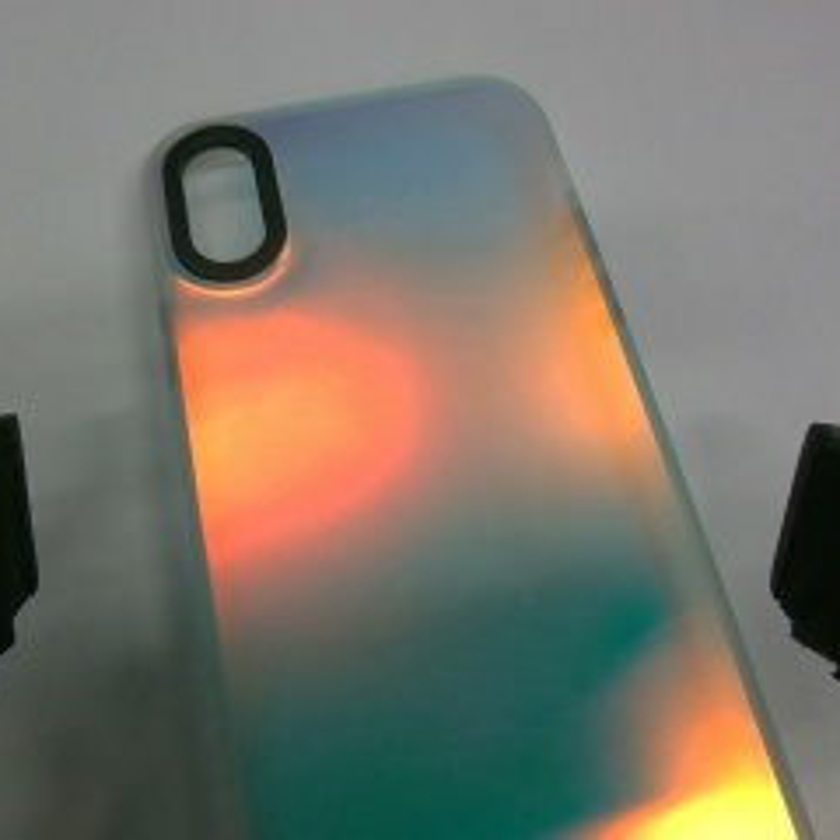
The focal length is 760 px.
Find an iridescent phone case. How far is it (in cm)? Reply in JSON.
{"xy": [432, 491], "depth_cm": 12.4}
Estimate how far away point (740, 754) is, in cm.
11.1
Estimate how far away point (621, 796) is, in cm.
10.9
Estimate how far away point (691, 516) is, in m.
0.12
